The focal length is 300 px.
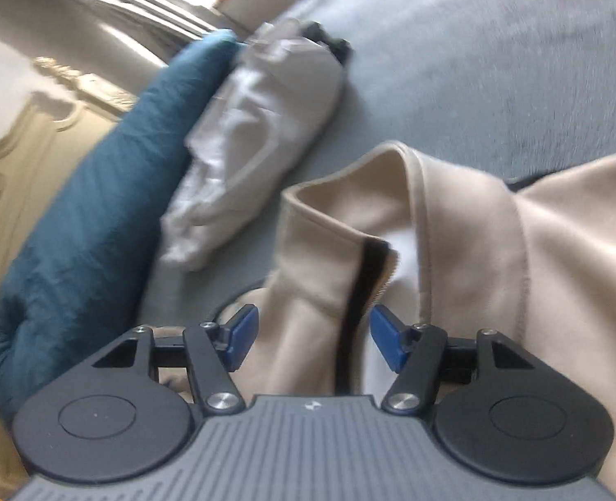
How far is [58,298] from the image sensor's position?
0.508m

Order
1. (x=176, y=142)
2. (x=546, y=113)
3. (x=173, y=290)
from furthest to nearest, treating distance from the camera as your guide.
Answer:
(x=176, y=142), (x=173, y=290), (x=546, y=113)

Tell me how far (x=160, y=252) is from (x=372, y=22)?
1.936ft

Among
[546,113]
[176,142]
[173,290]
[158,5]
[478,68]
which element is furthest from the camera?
[158,5]

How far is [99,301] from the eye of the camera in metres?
0.540

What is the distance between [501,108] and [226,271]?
338 mm

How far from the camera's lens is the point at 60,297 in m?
0.509

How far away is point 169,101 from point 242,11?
84.0 centimetres

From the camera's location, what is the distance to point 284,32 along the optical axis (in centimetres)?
32.6

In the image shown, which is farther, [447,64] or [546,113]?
[447,64]

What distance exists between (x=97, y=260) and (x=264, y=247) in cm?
45.7

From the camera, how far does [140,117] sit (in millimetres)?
630

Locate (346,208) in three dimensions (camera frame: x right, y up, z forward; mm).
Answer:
(24, 26, 190)

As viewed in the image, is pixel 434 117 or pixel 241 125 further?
pixel 241 125

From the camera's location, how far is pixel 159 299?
53.1cm

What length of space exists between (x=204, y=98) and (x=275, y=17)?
0.780 metres

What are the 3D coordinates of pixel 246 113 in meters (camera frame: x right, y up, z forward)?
(-0.077, 0.169, 0.348)

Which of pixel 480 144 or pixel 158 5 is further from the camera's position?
pixel 158 5

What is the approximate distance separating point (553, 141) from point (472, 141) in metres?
0.062

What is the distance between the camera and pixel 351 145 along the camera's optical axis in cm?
28.1

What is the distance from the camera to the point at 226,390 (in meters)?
0.062

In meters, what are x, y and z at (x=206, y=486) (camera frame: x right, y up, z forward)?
(-0.017, -0.038, 0.037)

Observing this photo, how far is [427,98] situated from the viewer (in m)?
0.229
